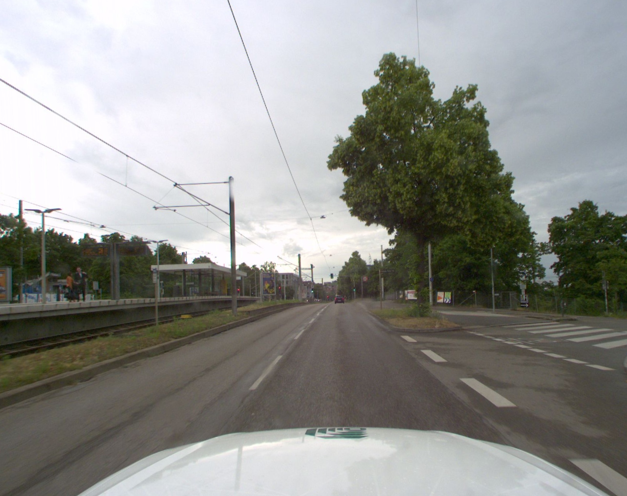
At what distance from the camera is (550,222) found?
4298cm

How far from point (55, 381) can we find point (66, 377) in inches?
10.9

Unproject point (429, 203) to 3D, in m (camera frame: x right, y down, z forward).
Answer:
(4.83, -1.78, 15.39)

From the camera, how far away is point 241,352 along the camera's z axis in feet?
29.9

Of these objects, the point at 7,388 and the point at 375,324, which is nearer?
the point at 7,388

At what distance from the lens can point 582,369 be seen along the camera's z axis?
625 centimetres

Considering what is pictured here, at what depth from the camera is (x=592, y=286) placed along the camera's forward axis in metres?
35.9

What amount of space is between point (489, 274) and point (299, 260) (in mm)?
29141

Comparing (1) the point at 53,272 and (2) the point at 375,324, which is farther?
(1) the point at 53,272

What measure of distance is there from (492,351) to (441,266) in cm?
3111

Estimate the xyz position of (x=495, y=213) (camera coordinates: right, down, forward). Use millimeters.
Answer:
(7626, -1383, 15371)

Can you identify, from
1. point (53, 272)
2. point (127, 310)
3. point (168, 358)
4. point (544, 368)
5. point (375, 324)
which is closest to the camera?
point (544, 368)

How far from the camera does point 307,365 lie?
723 cm

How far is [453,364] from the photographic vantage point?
22.8 feet

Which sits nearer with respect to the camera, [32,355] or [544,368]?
[544,368]

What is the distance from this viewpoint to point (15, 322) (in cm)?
1220

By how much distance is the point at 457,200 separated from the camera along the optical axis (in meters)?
14.3

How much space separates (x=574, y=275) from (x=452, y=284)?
49.7 feet

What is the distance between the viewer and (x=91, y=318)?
15960mm

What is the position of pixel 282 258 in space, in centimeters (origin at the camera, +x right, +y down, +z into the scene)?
(-439, 161, 5634)

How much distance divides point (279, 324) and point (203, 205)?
11.3 m

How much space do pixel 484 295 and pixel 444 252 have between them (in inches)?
226

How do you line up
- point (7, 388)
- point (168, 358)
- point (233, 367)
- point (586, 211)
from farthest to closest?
1. point (586, 211)
2. point (168, 358)
3. point (233, 367)
4. point (7, 388)
